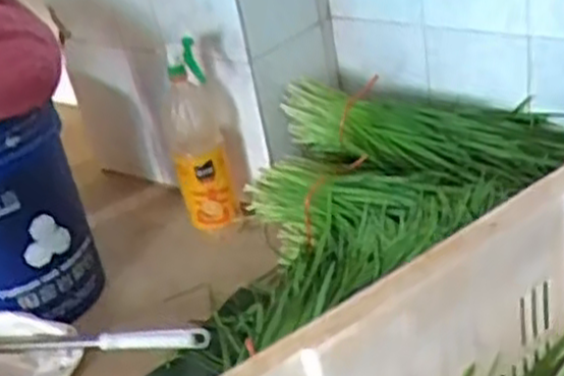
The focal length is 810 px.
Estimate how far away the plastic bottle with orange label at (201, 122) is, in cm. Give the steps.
Edges: (170, 49), (218, 230)
Real span ≈ 32.1 cm
Span in pixels = sqrt((218 - 170)^2 + (230 - 49)^2) = 187 px
Depth = focal length * real span / span in pixels = 810 * 32.1 / 187 = 139.0 cm
